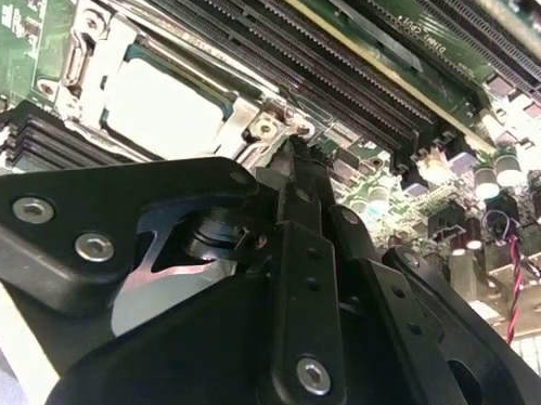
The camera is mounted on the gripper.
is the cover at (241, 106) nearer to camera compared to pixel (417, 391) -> no
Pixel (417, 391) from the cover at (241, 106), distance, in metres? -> Roughly 0.113 metres.
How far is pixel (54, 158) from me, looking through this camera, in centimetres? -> 21.2 centimetres from the camera.
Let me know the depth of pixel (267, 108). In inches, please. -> Estimated at 6.2 inches.
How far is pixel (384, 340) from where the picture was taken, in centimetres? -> That's 8.0 centimetres.
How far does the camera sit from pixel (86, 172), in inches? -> Estimated at 3.4 inches.
